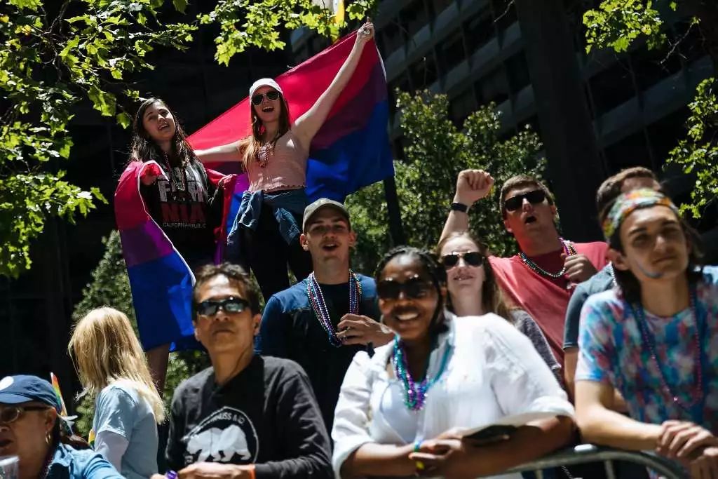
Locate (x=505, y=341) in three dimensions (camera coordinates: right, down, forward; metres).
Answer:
(0.50, 0.35, 3.71)

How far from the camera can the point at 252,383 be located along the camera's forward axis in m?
4.07

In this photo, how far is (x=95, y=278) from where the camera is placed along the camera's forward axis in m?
30.5

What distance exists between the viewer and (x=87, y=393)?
6.14 metres

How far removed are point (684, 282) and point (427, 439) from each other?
3.41 feet

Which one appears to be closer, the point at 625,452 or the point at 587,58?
the point at 625,452

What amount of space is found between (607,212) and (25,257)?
7.22 meters

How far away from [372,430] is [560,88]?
17.1 feet

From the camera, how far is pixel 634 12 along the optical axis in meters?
12.1

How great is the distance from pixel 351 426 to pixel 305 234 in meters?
2.15

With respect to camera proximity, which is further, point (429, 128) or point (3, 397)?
point (429, 128)

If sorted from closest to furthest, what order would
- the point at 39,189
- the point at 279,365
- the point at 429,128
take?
the point at 279,365, the point at 39,189, the point at 429,128

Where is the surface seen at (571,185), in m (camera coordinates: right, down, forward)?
(1.57, -0.40, 8.00)

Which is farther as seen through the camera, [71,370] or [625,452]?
[71,370]

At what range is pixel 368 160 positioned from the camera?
8.38m

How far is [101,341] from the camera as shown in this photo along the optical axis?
235 inches

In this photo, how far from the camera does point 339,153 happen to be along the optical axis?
27.1 feet

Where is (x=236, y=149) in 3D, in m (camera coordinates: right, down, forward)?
(-0.89, -0.66, 7.95)

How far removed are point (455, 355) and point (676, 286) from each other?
0.80 m

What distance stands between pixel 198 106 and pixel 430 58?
14.6 meters

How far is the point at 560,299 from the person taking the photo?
530 cm

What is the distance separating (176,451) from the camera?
160 inches

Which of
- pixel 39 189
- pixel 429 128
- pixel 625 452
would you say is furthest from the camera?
pixel 429 128
